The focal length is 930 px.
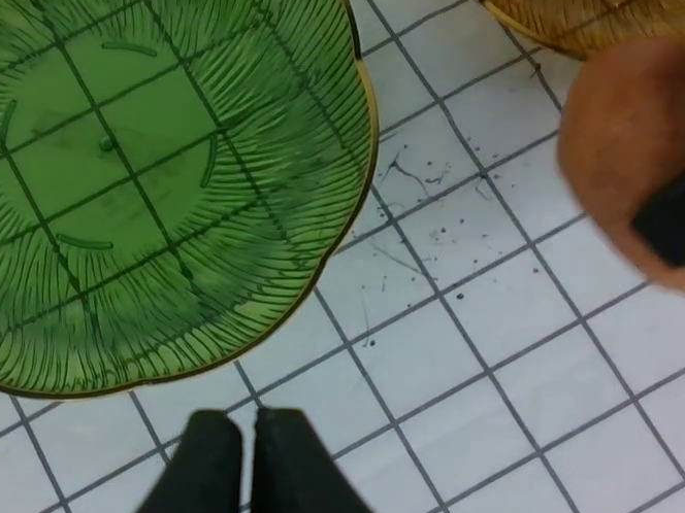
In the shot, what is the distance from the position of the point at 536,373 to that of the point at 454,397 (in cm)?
3.8

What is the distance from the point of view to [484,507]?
409 mm

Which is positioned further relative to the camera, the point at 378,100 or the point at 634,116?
the point at 378,100

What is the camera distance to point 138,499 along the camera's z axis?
39.8 centimetres

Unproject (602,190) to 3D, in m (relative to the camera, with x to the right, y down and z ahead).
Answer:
(0.085, -0.022, 0.322)

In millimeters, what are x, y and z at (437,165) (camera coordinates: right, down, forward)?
(44, -43, 442)

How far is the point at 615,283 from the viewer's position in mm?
436

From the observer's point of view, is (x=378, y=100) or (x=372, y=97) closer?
(x=372, y=97)

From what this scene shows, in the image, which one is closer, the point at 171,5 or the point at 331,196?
the point at 331,196

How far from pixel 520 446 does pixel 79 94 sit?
0.847 ft

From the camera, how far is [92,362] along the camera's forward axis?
0.394 m

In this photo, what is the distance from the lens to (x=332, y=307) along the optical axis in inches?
16.66

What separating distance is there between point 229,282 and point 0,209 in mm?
114

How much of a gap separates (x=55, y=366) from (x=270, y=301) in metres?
0.097

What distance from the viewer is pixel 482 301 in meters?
0.429

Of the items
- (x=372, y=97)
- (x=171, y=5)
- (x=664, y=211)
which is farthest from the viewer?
(x=171, y=5)

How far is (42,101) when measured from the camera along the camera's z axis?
0.434 m

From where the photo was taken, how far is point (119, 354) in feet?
1.311

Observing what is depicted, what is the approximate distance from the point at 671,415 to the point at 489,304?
0.290 ft

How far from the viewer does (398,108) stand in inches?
17.62

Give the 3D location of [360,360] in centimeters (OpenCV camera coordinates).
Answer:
(0.8, 4.6, 41.9)

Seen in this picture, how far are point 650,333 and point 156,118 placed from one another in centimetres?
24.4

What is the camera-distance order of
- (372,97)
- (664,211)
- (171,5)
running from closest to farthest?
(664,211), (372,97), (171,5)
